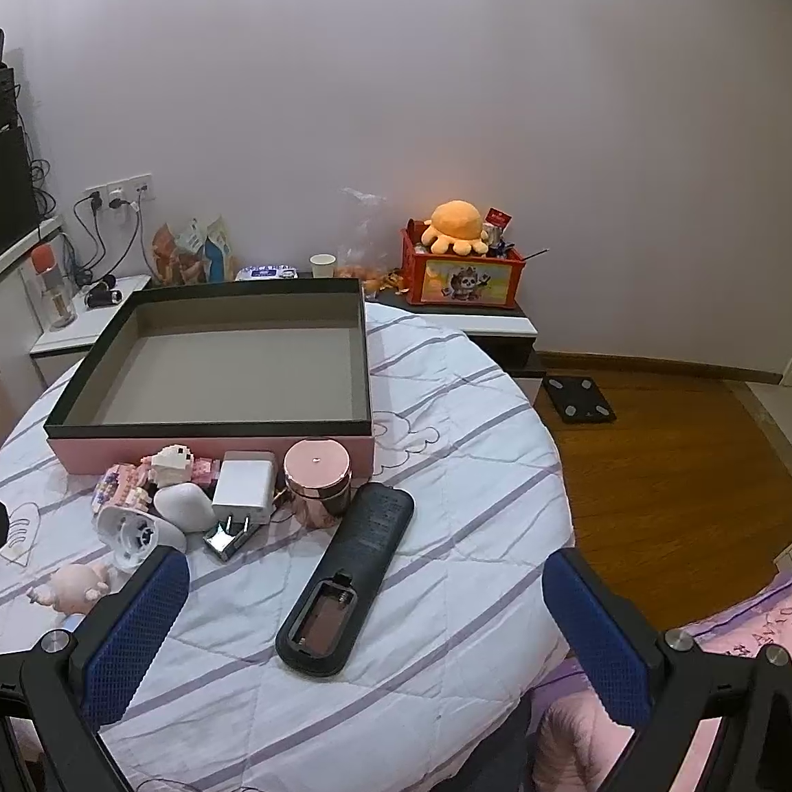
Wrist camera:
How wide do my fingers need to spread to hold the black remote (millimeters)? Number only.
40
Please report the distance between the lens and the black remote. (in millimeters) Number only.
221
